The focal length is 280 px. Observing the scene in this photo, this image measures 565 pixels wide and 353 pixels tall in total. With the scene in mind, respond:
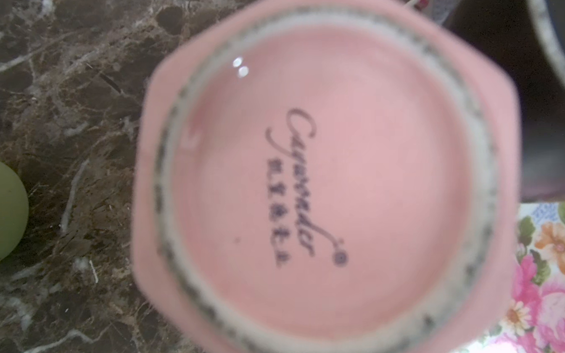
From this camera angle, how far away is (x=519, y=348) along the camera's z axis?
0.128m

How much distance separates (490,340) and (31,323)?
24.9 centimetres

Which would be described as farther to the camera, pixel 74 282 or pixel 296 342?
pixel 74 282

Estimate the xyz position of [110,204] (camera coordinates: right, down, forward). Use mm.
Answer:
(-97, 16, 169)

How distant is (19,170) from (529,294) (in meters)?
0.288

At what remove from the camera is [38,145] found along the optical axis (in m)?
0.178

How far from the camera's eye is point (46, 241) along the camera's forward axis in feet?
0.566

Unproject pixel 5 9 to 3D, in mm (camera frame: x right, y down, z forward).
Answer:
(-167, -94, 189)

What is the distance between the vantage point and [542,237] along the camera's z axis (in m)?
0.132

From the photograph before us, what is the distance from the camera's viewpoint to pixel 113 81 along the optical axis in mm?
175

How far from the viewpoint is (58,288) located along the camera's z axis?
0.554ft

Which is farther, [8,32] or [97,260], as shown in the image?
[8,32]

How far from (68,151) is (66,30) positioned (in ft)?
0.225

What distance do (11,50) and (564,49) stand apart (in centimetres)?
26.0

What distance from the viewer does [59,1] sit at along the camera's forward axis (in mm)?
185

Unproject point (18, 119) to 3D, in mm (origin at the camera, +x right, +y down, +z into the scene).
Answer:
(-155, -31, 181)

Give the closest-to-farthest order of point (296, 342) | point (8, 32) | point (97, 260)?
point (296, 342)
point (97, 260)
point (8, 32)

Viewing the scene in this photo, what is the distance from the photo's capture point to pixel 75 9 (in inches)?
7.20

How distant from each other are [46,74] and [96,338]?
147 millimetres

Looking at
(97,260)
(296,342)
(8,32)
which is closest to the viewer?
(296,342)

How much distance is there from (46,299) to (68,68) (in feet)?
0.412

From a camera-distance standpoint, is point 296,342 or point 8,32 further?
point 8,32

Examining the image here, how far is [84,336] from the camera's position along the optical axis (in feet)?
0.540
